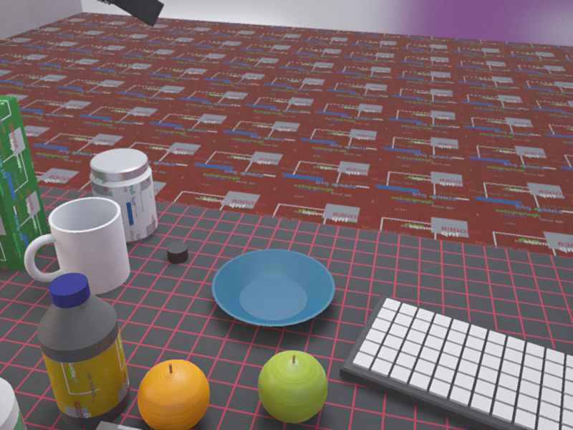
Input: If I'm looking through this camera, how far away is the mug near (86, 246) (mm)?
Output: about 607 millimetres
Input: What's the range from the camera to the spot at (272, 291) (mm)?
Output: about 648 millimetres
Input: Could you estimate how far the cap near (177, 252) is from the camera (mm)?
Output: about 690 millimetres
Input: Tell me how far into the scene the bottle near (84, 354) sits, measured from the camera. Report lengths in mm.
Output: about 440 millimetres
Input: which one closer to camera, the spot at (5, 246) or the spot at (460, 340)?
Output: the spot at (460, 340)
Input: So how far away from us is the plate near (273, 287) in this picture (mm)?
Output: about 653 millimetres
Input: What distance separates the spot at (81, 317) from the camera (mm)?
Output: about 439 millimetres
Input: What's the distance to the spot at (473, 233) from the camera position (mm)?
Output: about 1918 millimetres
